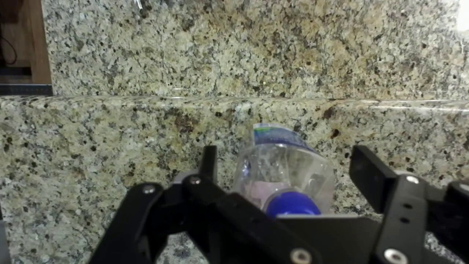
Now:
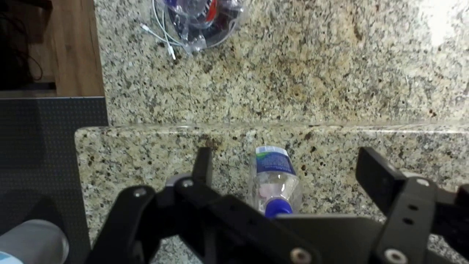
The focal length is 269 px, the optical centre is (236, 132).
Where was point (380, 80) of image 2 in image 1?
[424, 45]
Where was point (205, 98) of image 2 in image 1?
[184, 66]
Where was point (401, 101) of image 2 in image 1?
[452, 75]
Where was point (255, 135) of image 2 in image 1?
[249, 111]
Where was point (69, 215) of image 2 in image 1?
hidden
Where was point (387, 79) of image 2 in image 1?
[433, 43]
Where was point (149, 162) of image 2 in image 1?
[93, 148]
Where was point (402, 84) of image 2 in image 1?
[454, 52]
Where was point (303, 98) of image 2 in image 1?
[317, 69]
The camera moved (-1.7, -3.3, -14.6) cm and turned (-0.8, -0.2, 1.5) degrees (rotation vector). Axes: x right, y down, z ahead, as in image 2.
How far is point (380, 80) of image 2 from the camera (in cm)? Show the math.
In image 1: (424, 45)
Lens distortion: small
Corrected for the turn = (424, 45) rotated by (0.8, 0.2, -1.5) degrees = (424, 36)
Disparity in x = 424 − 380 = 44 px
Pixels from centre = 424 − 236 = 188 px
Depth = (focal length × move right − pixels from centre × move ahead) / disparity = (269 × (-1.7) − 188 × (-14.6)) / 44 = (-457.3 − (-2744.8)) / 44 = 2287.5 / 44 = 52.0 cm
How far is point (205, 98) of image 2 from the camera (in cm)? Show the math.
In image 1: (184, 66)
Lens distortion: small
Corrected for the turn = (184, 66) rotated by (0.8, 0.2, -1.5) degrees = (183, 63)
Disparity in y = 63 − 98 = -35 px
Pixels from centre = 63 − 132 = -69 px
Depth = (focal length × move down − pixels from centre × move ahead) / disparity = (269 × (-3.3) − (-69) × (-14.6)) / (-35) = (-887.7 − 1007.4) / (-35) = -1895.1 / (-35) = 54.1 cm
